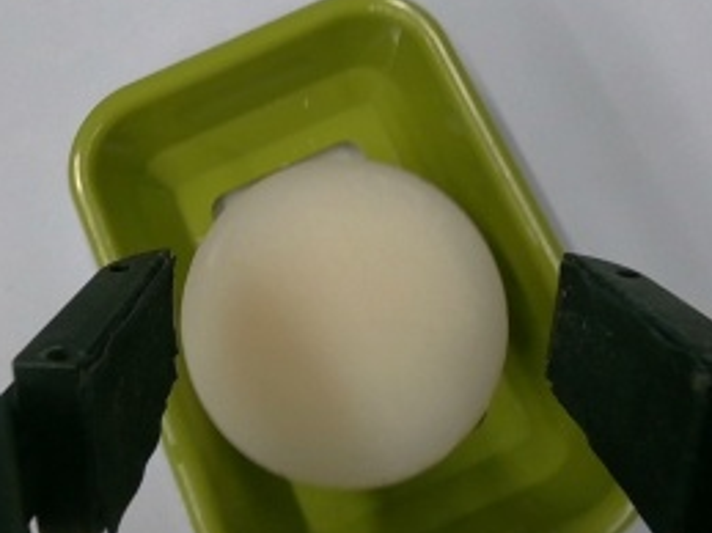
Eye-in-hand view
- The small green dish at (136, 149) — depth?
- About 14 centimetres.
- Give a pixel on the cream-white ball, and its distance along the optical axis in cm.
- (345, 320), 11 centimetres
